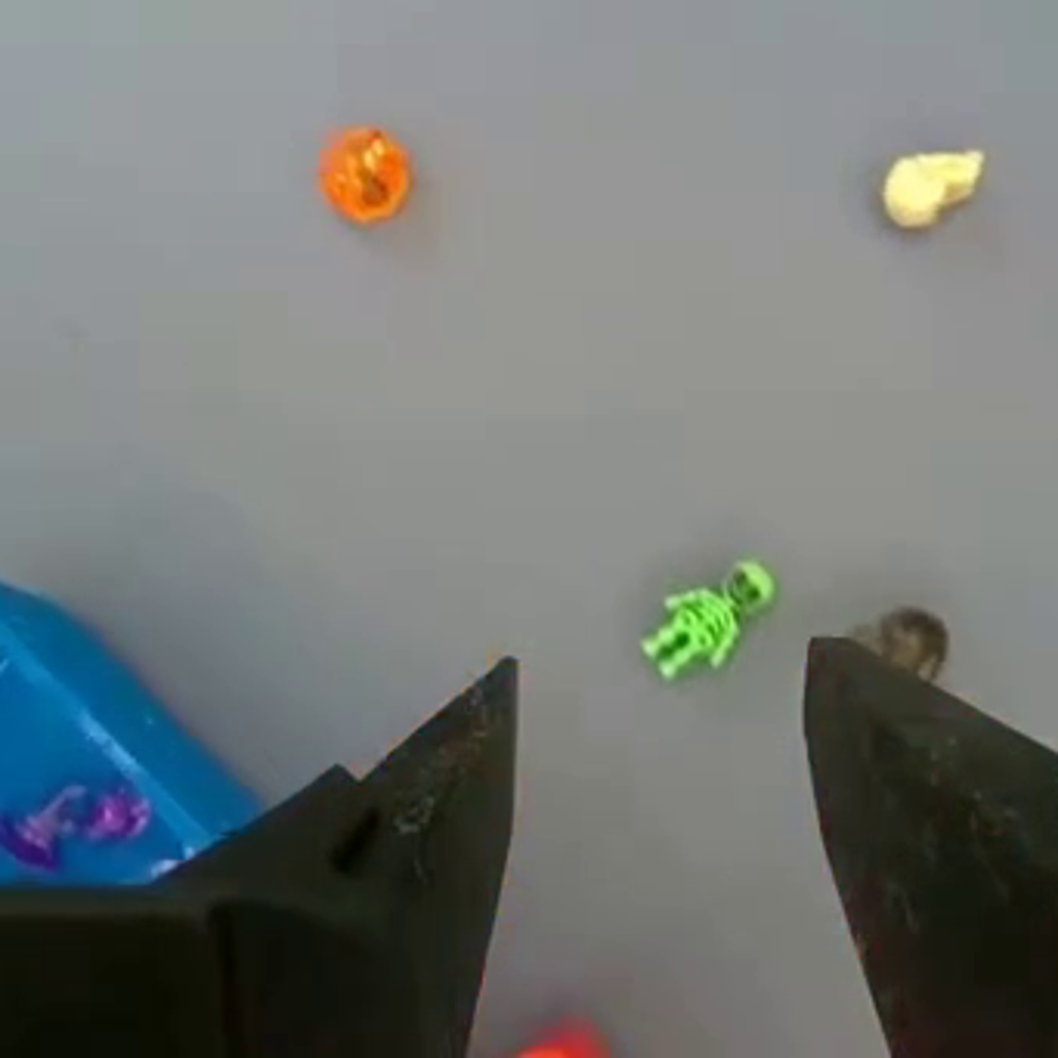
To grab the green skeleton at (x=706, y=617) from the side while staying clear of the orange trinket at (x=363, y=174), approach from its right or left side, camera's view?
right
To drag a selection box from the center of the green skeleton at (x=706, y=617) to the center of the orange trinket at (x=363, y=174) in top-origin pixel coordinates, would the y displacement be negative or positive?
negative
